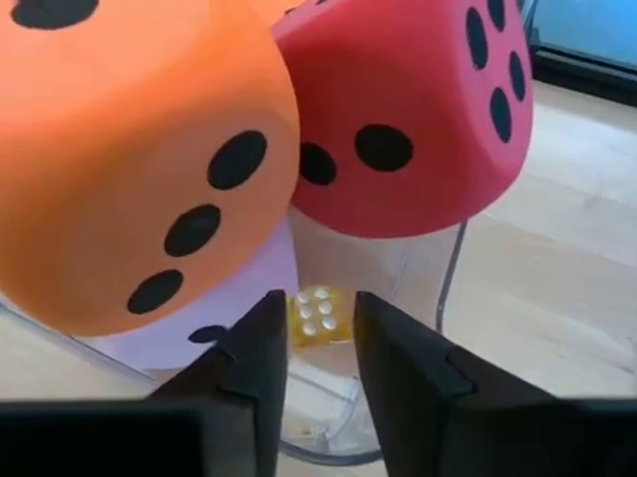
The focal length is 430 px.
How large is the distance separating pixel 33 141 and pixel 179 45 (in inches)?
1.32

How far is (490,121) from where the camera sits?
0.441 ft

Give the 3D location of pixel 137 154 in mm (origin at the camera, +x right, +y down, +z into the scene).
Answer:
(-35, -16, 80)

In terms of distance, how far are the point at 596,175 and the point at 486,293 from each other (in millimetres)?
132

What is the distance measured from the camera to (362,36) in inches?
4.53

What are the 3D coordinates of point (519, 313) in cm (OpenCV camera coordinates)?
(10.9, 4.1, 24.4)

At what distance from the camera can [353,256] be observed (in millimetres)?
246

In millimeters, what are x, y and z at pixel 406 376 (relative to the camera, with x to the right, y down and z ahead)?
(15, 24, 76)

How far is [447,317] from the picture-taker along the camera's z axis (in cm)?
23.7

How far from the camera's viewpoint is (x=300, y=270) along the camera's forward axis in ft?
0.78

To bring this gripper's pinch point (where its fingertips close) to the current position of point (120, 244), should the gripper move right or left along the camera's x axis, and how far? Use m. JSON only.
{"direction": "left", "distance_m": 0.046}

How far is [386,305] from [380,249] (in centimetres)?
15.3

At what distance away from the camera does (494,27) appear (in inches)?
5.49

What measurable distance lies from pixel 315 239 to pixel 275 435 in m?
0.17

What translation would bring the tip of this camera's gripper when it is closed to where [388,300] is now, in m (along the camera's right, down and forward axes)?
(0.035, 0.015, 0.124)

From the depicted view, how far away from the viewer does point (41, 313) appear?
0.313ft

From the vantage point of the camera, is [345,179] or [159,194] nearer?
[159,194]

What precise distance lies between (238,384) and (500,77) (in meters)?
0.13

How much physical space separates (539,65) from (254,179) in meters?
0.33

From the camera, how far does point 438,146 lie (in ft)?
0.43

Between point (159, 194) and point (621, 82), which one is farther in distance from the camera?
point (621, 82)

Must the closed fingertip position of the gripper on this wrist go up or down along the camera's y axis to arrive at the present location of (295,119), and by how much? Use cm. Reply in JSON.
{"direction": "up", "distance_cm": 4.8}

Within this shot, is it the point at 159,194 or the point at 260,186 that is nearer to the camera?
the point at 159,194

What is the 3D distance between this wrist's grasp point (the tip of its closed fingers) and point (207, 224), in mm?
37

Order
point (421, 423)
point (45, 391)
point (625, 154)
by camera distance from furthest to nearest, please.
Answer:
point (625, 154) > point (45, 391) > point (421, 423)

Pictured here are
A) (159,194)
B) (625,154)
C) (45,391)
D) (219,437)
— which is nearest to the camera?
(219,437)

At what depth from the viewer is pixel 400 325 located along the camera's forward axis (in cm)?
8.6
